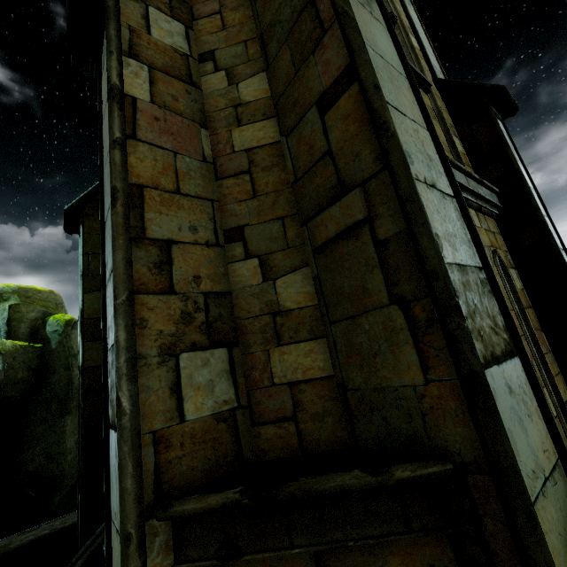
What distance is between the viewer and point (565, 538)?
129cm

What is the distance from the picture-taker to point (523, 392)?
1.56m

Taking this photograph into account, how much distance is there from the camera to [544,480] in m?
1.36

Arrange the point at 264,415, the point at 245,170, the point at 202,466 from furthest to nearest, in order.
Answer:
the point at 245,170 > the point at 264,415 > the point at 202,466

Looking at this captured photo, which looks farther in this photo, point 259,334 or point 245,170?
point 245,170

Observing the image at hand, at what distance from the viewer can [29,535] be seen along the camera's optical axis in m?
4.84

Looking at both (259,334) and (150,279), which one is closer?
(150,279)

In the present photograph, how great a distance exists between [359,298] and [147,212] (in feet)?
5.30

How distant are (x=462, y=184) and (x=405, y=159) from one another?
2741mm

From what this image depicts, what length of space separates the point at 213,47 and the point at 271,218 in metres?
2.08

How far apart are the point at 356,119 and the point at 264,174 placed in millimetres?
893

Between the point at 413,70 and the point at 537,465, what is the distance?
17.2ft

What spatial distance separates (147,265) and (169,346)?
575mm

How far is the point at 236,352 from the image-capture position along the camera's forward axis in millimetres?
2109

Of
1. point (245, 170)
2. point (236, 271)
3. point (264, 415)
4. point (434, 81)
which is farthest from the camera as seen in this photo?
point (434, 81)

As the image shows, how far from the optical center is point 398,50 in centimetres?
237

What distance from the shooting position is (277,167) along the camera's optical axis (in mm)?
2469

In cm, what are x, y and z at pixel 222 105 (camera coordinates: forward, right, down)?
(273, -58, -171)

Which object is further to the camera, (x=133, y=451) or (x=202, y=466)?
(x=202, y=466)

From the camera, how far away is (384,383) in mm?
1686

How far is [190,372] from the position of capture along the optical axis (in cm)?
187

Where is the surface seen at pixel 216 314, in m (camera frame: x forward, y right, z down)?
(2.12, -0.50, 0.23)

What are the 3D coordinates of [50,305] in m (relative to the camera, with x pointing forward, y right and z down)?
(9.45, -7.75, 0.72)
